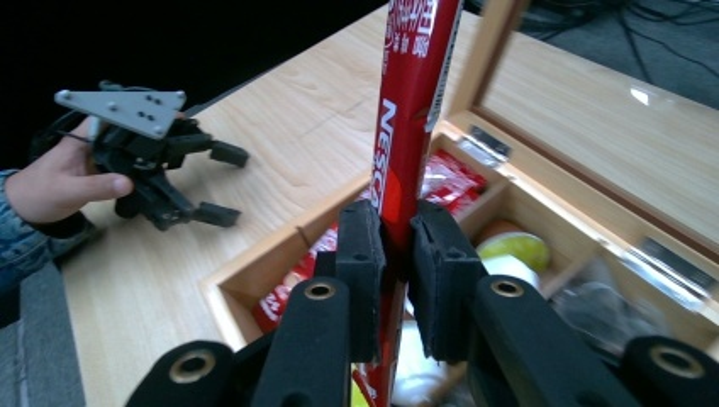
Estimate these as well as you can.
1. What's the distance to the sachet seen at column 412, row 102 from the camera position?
Approximately 8.0cm
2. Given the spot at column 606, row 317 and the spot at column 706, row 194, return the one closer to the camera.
The spot at column 606, row 317
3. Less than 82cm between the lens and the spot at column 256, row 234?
Yes
